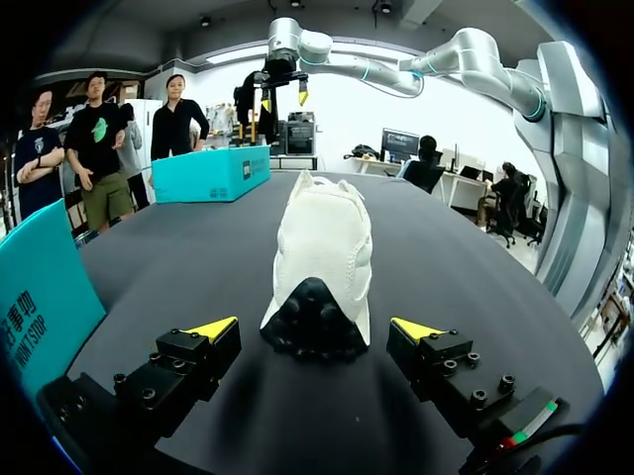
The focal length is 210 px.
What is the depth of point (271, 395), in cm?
11.3
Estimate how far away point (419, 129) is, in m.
2.650
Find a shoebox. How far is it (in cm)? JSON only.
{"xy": [223, 173], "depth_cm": 47.5}
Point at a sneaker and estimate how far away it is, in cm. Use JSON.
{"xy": [322, 269], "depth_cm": 11.4}
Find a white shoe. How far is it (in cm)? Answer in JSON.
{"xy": [324, 235], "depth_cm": 11.3}
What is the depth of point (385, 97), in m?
2.500
